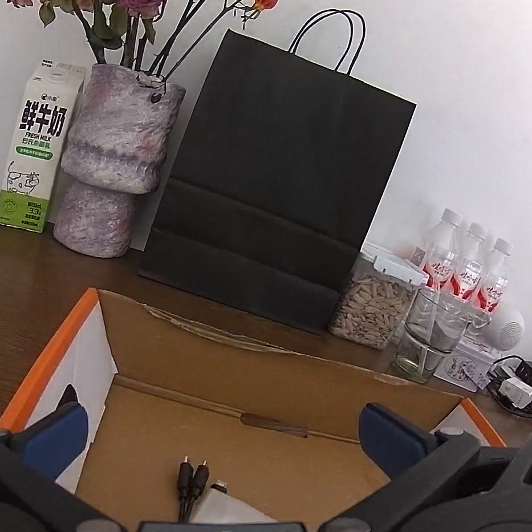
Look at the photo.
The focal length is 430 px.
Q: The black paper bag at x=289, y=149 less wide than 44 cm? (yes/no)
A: yes
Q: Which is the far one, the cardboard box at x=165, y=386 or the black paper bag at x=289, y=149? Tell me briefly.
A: My answer is the black paper bag.
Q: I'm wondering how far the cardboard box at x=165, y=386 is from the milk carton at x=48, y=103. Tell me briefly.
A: The distance is about 39.6 cm.
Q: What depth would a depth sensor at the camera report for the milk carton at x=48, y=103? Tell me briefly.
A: It's about 47.0 cm away.
